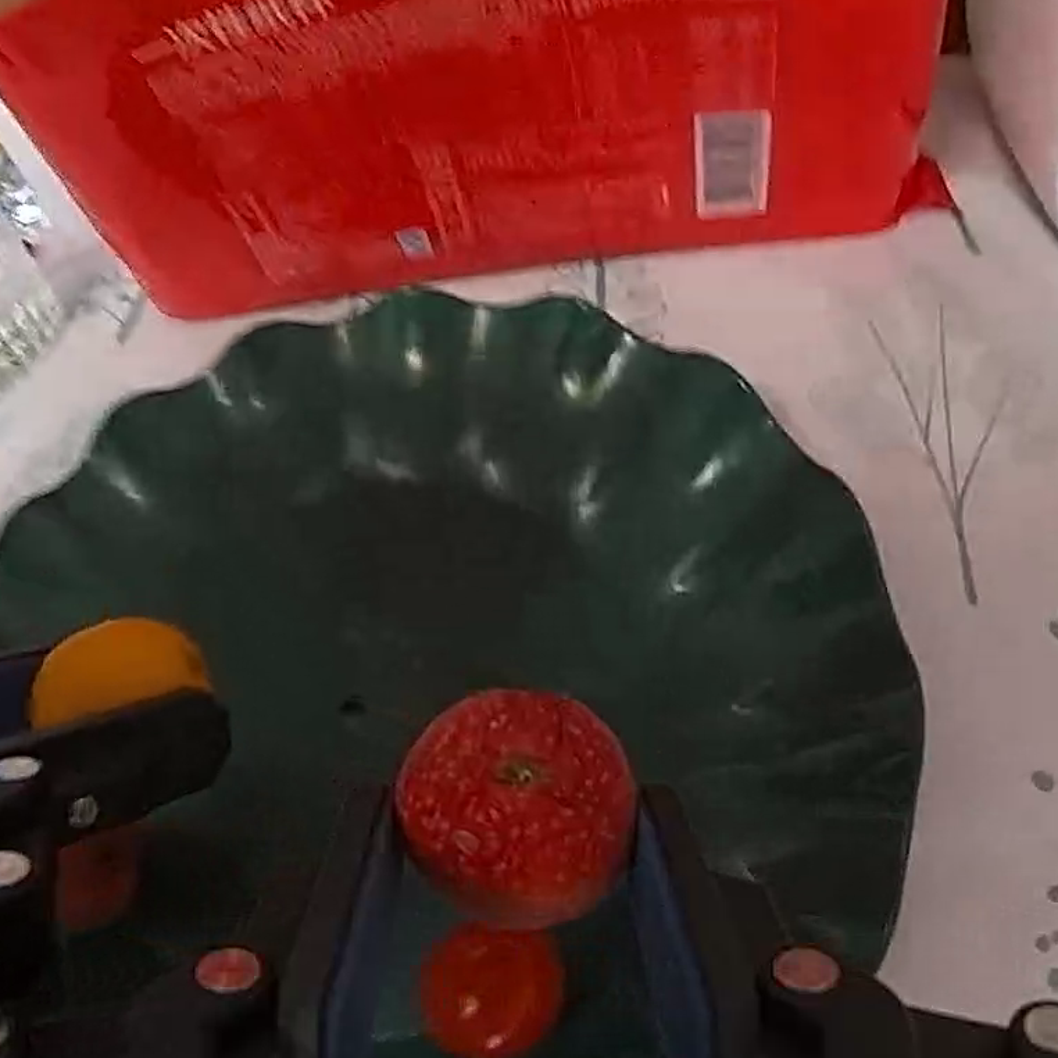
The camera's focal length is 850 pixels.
The wrinkled red fruit at x=513, y=794 measures 3.3cm across.
For the green plate versus the wrinkled red fruit at x=513, y=794, the deeper object is the green plate.
